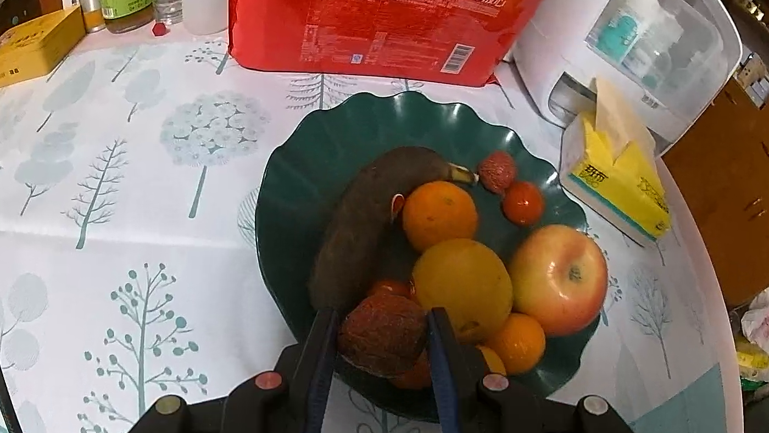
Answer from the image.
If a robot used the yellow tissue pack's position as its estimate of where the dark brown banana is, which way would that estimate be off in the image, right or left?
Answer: Right.
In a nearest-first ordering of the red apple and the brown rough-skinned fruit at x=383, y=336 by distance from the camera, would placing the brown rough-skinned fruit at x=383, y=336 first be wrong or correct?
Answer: Correct.
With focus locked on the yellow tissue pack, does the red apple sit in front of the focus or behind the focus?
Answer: In front of the focus.
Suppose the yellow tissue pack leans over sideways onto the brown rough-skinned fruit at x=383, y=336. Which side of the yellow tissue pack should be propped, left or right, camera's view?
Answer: Left.
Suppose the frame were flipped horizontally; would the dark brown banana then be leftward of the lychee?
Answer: No.
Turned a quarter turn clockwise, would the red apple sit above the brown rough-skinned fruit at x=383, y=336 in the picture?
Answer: No.
